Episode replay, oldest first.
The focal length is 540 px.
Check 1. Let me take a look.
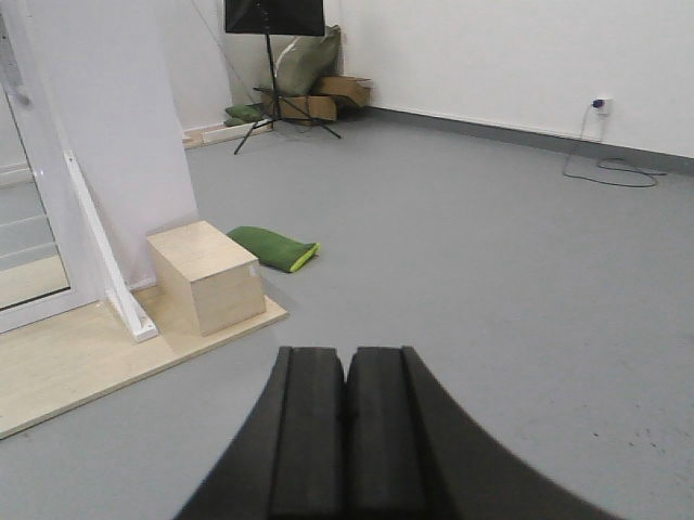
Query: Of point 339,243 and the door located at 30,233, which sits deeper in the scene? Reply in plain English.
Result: Point 339,243 is more distant.
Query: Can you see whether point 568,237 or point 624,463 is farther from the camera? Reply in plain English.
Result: Point 568,237 is the farther one.
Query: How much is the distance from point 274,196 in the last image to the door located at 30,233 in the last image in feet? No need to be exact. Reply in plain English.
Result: roughly 5 ft
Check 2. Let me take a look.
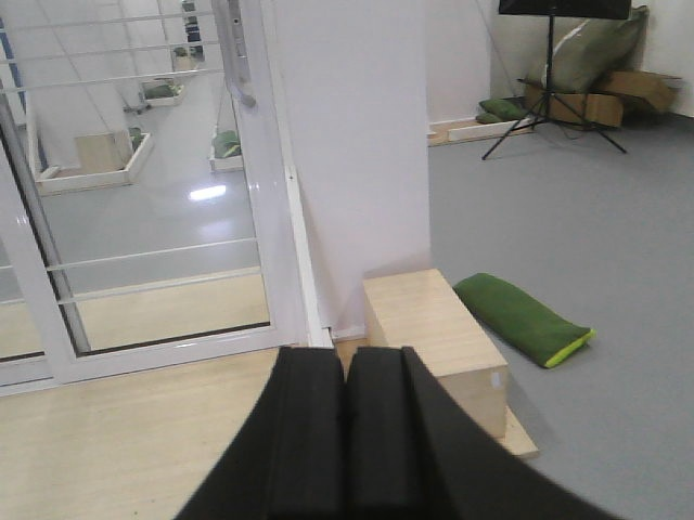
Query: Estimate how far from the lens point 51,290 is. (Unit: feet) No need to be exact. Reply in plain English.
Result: 5 ft or so.
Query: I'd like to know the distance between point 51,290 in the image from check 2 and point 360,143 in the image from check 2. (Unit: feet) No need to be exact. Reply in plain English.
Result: approx 3 ft
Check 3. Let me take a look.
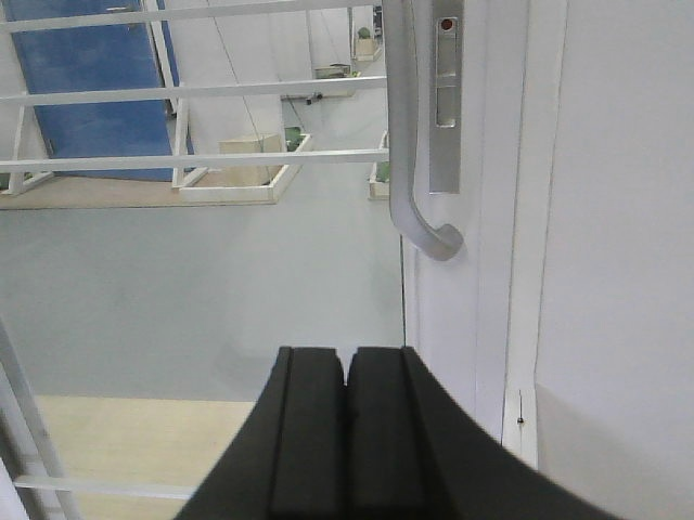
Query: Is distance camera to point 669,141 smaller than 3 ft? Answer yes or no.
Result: Yes.
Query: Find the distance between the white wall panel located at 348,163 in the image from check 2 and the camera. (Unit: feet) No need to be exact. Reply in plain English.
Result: 5 ft from the camera.
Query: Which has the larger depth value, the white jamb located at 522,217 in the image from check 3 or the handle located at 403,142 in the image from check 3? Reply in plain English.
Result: The white jamb, it's more distant.
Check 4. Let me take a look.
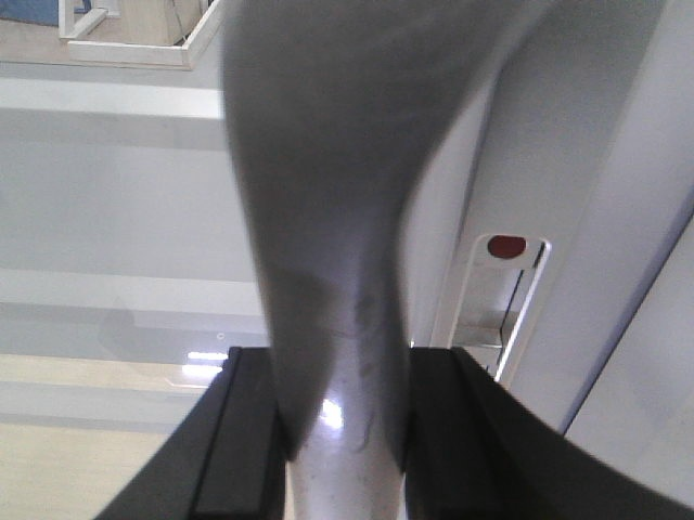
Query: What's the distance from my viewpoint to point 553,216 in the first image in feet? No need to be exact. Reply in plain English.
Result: Approximately 8 ft.
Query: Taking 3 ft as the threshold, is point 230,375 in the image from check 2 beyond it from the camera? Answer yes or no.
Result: Yes.
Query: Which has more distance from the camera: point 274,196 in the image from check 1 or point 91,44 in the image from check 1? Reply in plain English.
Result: Point 274,196 in the image from check 1.
